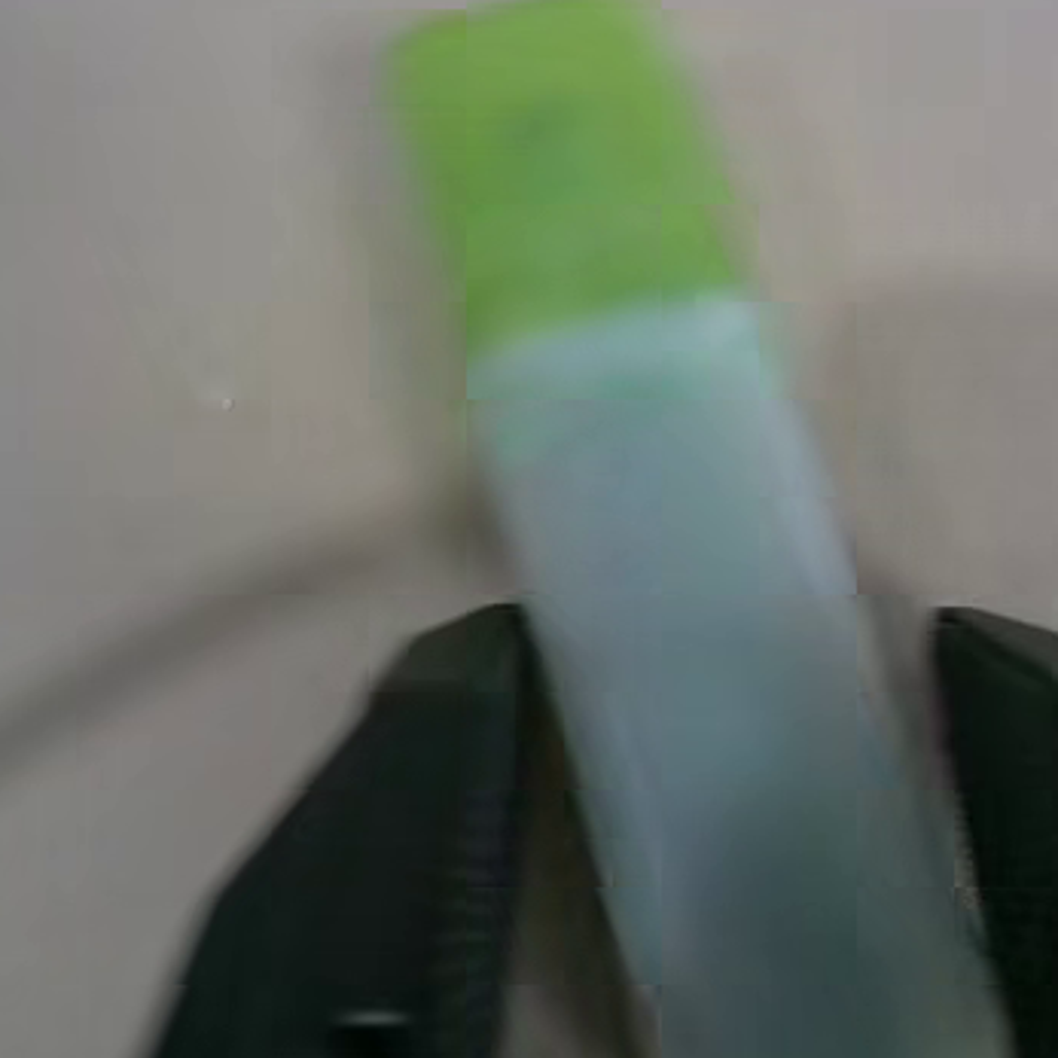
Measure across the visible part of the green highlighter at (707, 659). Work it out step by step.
Physical span ≈ 2.5 cm
Endpoints: (560, 705), (860, 612)
Apparent span = √((860 − 560)² + (705 − 612)²) = 314 px
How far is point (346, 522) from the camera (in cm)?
9.9
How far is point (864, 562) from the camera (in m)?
0.102
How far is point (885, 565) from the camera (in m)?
0.102
